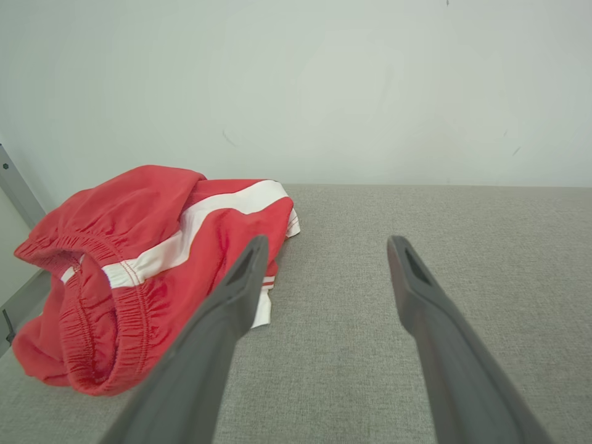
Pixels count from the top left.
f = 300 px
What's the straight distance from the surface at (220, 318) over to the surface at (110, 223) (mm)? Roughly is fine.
223

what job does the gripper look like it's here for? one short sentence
It looks set to pick up or fold the crumpled clothing on the grey surface.

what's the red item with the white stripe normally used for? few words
being worn as clothing

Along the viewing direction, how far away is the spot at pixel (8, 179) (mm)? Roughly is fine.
653

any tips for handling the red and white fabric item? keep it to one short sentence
Pinch a single edge or fold gently and lift slowly so the cloth doesn't bunch up or snag.

